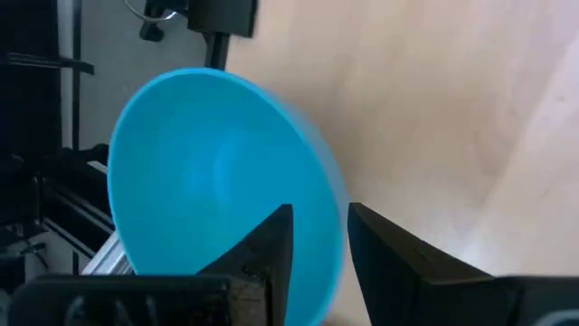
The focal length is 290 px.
Operator: In image terms, is the blue bowl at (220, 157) left of the end effector? Yes or no?
Robot: Yes.
Operator: Tool tip moves 0.056m along its heading. Still short of the blue bowl afterwards? Yes or no?
Robot: Yes.
